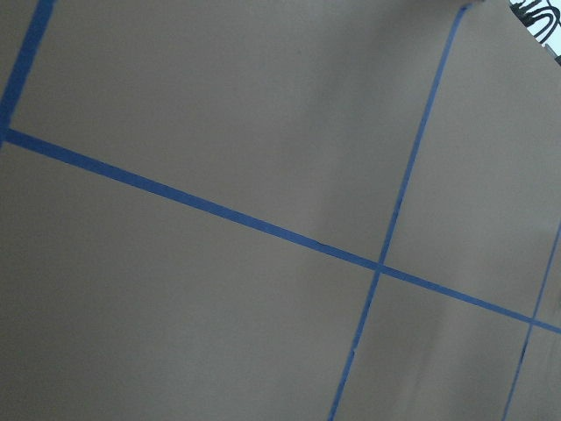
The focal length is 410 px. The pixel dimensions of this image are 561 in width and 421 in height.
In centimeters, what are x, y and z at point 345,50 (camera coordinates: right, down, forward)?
(6.8, -17.2, 43.1)

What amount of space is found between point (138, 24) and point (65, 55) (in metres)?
0.062

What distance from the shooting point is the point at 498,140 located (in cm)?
58.7

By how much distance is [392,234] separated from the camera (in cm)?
49.9

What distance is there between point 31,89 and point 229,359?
28.9cm

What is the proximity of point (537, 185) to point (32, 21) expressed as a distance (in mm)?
702

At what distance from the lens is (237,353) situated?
407 millimetres

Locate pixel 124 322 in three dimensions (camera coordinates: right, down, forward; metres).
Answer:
(-0.133, 0.093, 0.346)

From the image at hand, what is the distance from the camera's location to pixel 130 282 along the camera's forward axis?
1.134ft

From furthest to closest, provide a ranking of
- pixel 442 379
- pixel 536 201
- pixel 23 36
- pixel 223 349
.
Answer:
pixel 536 201 → pixel 442 379 → pixel 223 349 → pixel 23 36

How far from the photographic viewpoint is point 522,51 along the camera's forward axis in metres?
0.591

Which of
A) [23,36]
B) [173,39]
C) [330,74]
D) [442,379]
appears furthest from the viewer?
[442,379]

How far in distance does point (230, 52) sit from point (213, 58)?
18mm

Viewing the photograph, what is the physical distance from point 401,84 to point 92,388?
0.444m

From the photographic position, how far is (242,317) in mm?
405

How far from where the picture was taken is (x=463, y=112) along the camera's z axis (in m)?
0.540

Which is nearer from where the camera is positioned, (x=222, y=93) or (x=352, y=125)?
(x=222, y=93)

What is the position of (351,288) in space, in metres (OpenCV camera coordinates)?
(0.083, 0.088, 0.476)

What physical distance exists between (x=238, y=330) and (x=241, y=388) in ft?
0.206

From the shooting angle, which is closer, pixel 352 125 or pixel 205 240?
pixel 205 240

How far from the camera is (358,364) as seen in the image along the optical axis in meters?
0.496

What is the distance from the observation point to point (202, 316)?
1.257ft

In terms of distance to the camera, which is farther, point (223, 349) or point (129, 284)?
point (223, 349)
